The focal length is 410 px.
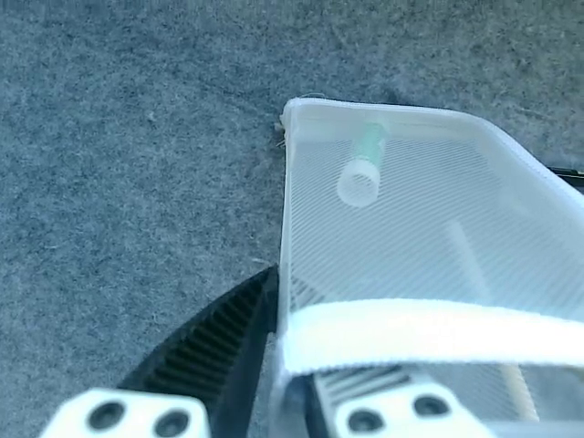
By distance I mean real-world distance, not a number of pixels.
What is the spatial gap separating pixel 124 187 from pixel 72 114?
5.7 centimetres

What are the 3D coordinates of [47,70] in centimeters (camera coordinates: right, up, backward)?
(-15.6, 9.5, -26.6)

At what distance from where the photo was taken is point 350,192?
0.849 feet

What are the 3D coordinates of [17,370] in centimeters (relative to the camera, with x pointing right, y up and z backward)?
(-17.9, -9.9, -27.0)

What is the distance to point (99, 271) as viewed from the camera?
0.268m

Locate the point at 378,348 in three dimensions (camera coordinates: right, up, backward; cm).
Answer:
(1.9, -2.9, -9.2)

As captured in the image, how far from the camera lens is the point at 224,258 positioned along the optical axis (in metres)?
0.265

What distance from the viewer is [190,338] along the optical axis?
0.098m

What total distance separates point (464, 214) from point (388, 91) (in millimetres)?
89

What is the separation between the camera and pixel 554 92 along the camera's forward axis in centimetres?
25.3

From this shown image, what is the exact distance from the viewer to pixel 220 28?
10.29 inches

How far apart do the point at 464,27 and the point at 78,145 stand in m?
0.253

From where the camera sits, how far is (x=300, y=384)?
0.091m

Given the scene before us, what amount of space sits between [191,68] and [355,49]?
10.4cm

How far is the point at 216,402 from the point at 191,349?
0.056ft

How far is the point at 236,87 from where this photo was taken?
0.861ft

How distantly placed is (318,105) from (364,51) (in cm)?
4.4

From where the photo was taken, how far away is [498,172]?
25.6 cm
